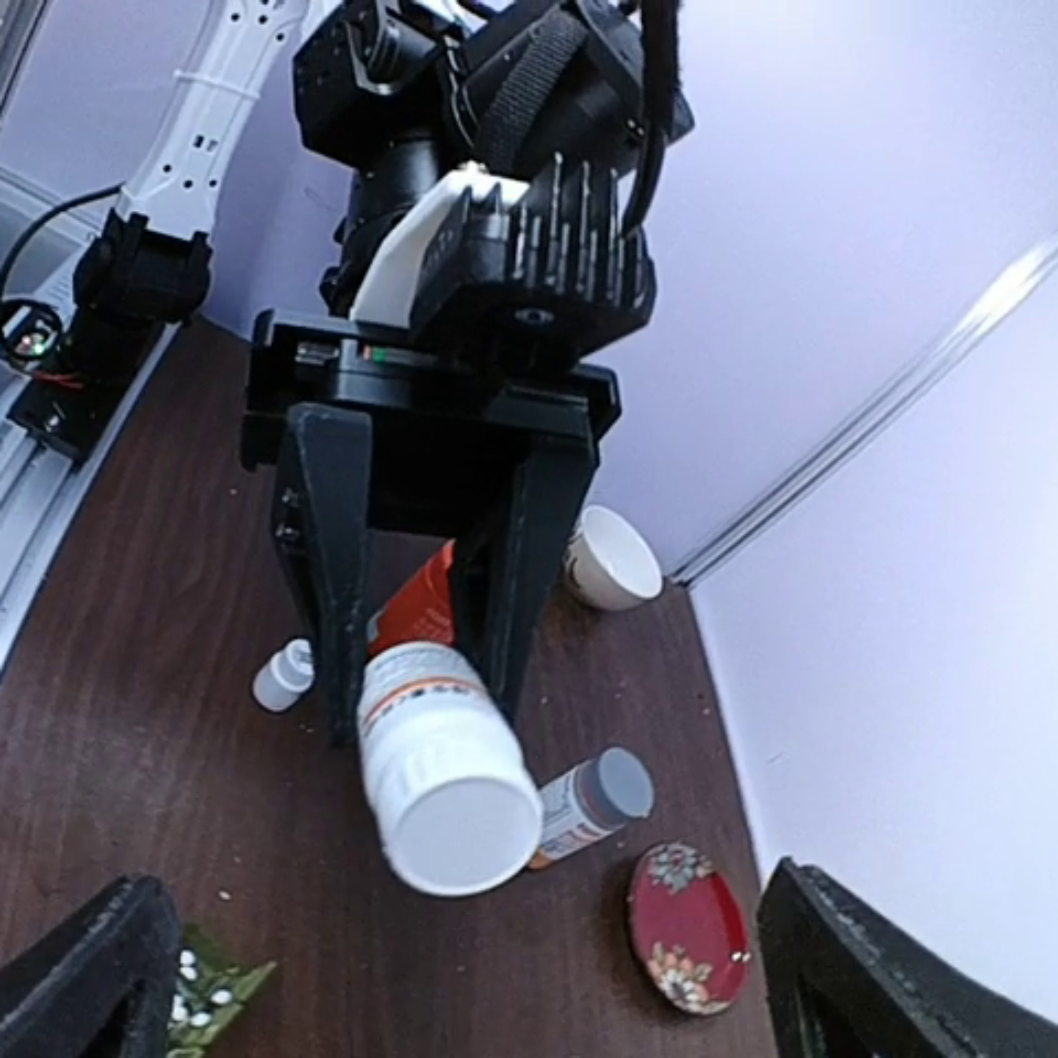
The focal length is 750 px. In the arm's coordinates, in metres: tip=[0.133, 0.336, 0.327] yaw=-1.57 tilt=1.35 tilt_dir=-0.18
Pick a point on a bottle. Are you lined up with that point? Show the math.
Bottle: pixel (602, 794)
Spot straight below the gripper: (58, 1053)
Offset right in the picture: about 0.264 m
Offset up in the picture: about 0.196 m
Picture right, in the arm's axes = (cos(yaw), sin(yaw)) = (cos(-1.57), sin(-1.57)) = (0.001, -1.000)
Picture up, in the arm's axes = (-sin(yaw), cos(yaw)) = (1.000, 0.001)
Move = offset right * picture right + offset up * picture up = 0.264 * (0.001, -1.000) + 0.196 * (1.000, 0.001) = (0.196, -0.264) m
Goal = tip + move = (0.133, 0.336) + (0.196, -0.264) = (0.329, 0.072) m
Distance to move = sqrt(0.196^2 + (-0.264)^2) = 0.329 m
Lined up (within 0.02 m)? 0.329 >= 0.02, so no
